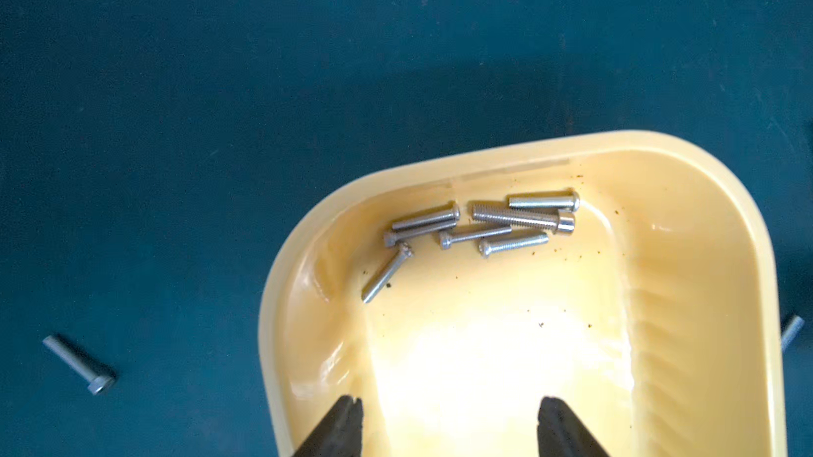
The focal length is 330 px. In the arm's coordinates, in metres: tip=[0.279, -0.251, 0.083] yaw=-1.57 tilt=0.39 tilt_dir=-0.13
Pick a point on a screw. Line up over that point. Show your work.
Screw: pixel (98, 380)
Where the gripper would land: (444, 327)
Error right in the picture ≈ -0.169 m
Error up in the picture ≈ -0.022 m
Picture right, in the arm's axes = (cos(yaw), sin(yaw)) = (cos(-1.57), sin(-1.57)) = (0.001, -1.000)
Picture up, in the arm's axes = (-sin(yaw), cos(yaw)) = (1.000, 0.001)
Move = error right × picture right + error up × picture up = -0.169 × (0.001, -1.000) + (-0.022) × (1.000, 0.001) = (-0.022, 0.169) m
New position = tip + move = (0.279, -0.251) + (-0.022, 0.169) = (0.257, -0.082) m
Distance to move = √((-0.022)² + 0.169²) = 0.170 m
Lined up before the move (within 0.02 m)? 0.170 ≥ 0.02, so no
